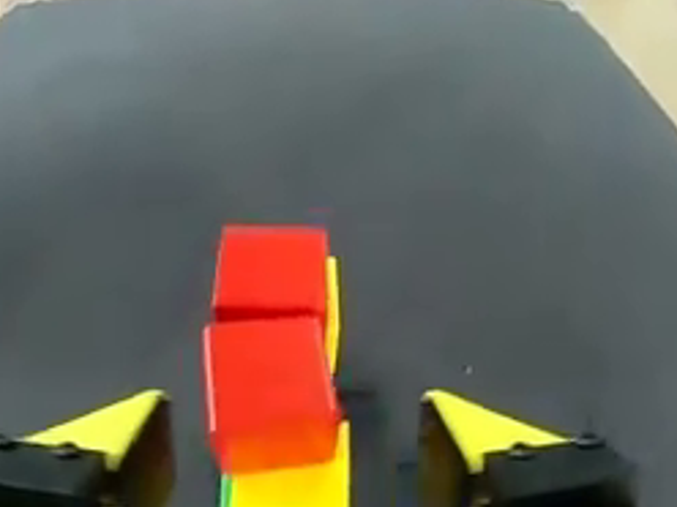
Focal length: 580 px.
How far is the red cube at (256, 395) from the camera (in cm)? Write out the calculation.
Physical size ≈ 2.9 cm
Edge pixels: (208, 399), (331, 391)
Size in pixels = sqrt((331 - 208)^2 + (399 - 391)^2) = 123 px
Distance = focal length * physical size / size in pixels = 580 * 2.9 / 123 = 13.7 cm
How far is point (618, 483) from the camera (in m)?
0.069
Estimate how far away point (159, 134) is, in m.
0.404
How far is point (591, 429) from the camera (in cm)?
23.2
